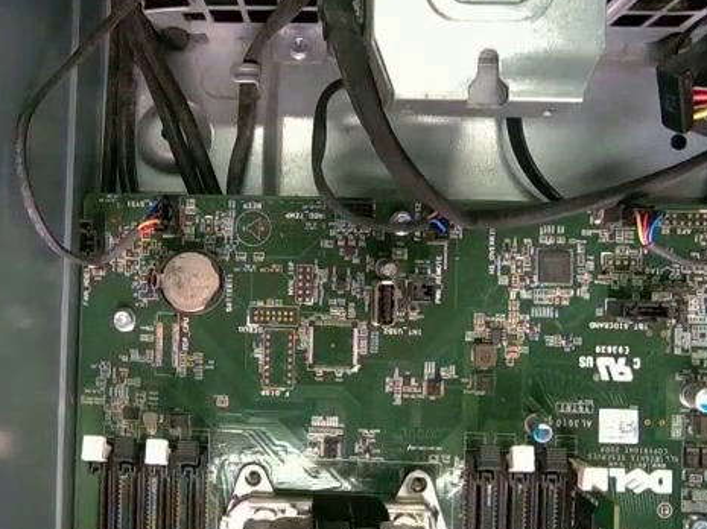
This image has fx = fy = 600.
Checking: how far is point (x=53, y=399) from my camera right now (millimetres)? 189 mm.
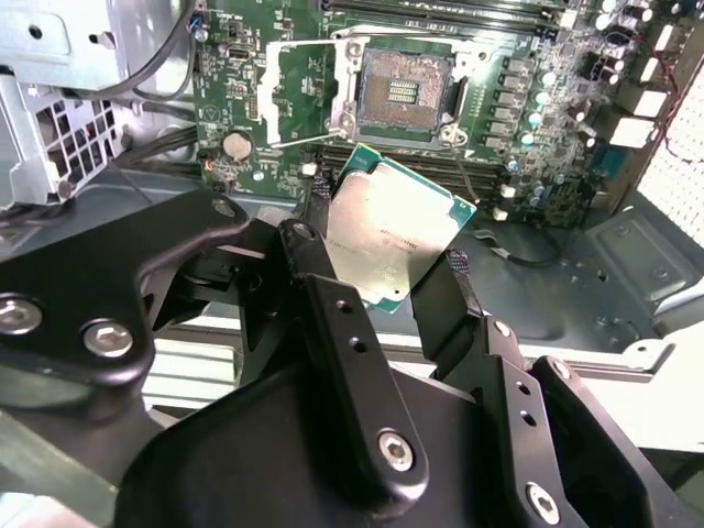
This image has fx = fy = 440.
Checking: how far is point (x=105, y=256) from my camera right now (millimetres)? 75 mm.
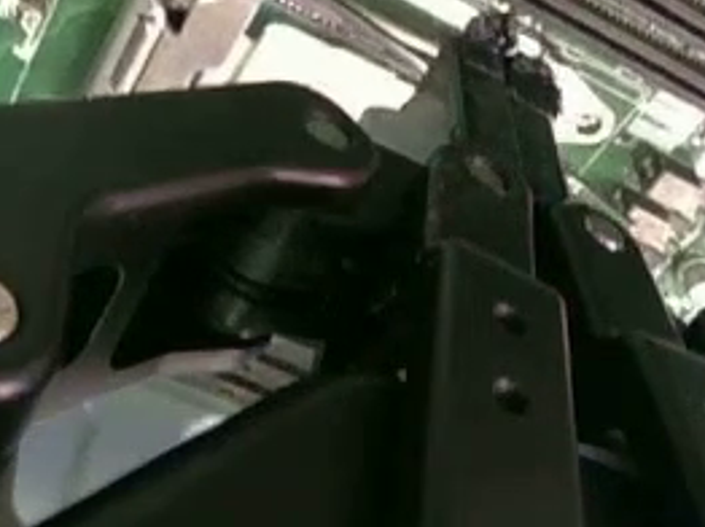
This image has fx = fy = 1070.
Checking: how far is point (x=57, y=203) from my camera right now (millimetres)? 84 mm.
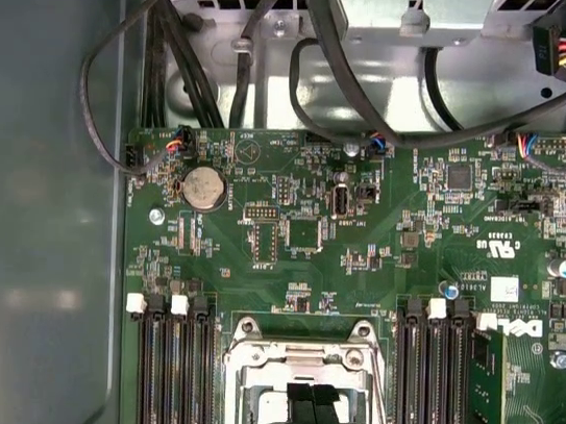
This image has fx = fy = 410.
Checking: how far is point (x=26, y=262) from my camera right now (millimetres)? 134 mm.
